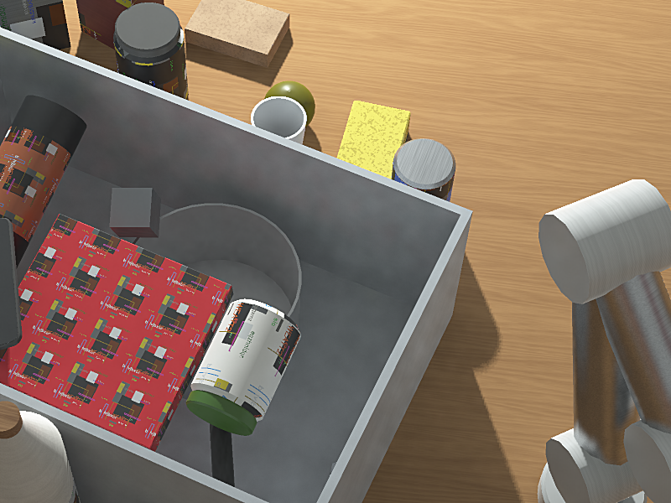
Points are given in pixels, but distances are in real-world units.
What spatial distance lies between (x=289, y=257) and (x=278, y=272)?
0.063 meters

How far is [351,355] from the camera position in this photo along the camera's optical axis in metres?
1.703

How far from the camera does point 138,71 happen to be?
179.3 cm

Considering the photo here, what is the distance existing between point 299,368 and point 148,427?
244 millimetres

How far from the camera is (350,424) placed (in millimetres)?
1655

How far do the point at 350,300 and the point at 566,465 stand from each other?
360 millimetres

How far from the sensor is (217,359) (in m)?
1.456

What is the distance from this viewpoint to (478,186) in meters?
1.843

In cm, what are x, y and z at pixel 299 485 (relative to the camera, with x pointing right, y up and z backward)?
(-3.9, -25.8, -161.3)

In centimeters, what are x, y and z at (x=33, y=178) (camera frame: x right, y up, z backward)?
(-33.2, 8.1, -160.9)

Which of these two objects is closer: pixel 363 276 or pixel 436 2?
pixel 363 276

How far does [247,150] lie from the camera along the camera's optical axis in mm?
1633

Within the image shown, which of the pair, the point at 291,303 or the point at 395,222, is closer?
the point at 395,222

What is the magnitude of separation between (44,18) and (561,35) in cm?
68.6

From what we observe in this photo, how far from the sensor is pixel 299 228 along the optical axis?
5.629ft

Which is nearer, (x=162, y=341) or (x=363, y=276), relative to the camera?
(x=162, y=341)

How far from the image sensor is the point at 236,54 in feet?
6.350
